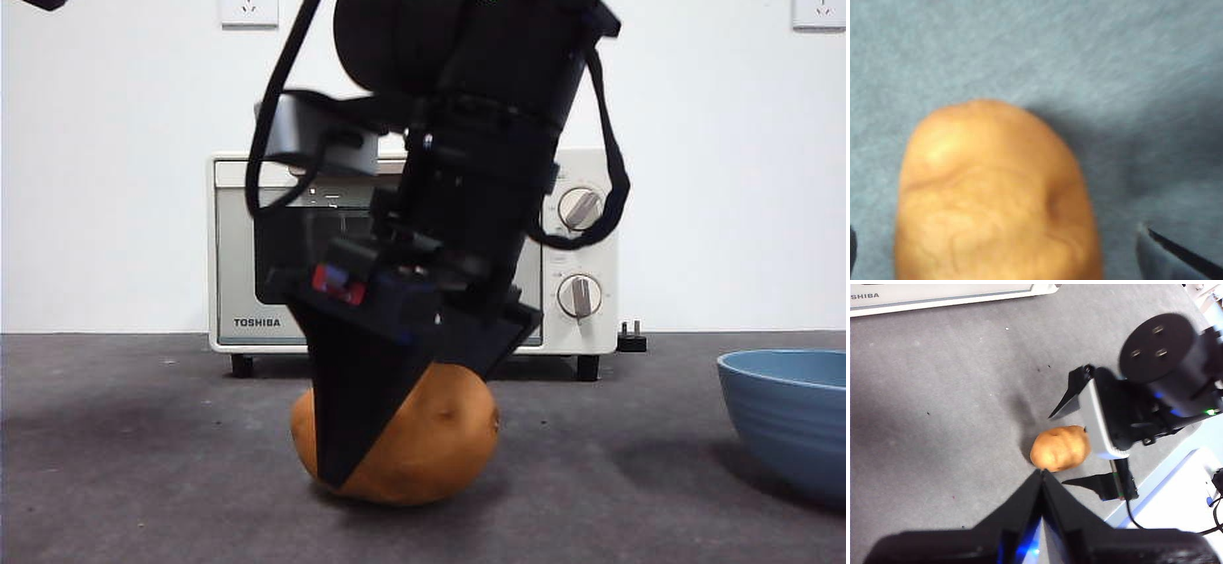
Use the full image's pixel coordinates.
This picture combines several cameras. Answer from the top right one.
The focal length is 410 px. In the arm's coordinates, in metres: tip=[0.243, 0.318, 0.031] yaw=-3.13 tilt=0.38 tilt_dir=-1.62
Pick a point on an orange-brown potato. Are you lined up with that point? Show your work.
Orange-brown potato: at (996, 231)
Going straight down, the gripper lands at: (1003, 236)
Gap right in the image ~ -0.003 m
Gap up in the image ~ 0.008 m
Image right, in the arm's axes = (cos(yaw), sin(yaw)) = (cos(-3.13), sin(-3.13)) = (-1.000, -0.012)
Image up, in the arm's axes = (-sin(yaw), cos(yaw)) = (0.012, -1.000)
Move = gap right * image right + gap up * image up = -0.003 * (-1.000, -0.012) + 0.008 * (0.012, -1.000) = (0.003, -0.008) m
Target = tip + move = (0.243, 0.318) + (0.003, -0.008) = (0.246, 0.310) m
Length of the move = sqrt(0.003**2 + (-0.008)**2) = 0.009 m
Lined up (within 0.02 m)? 0.009 < 0.02, so yes
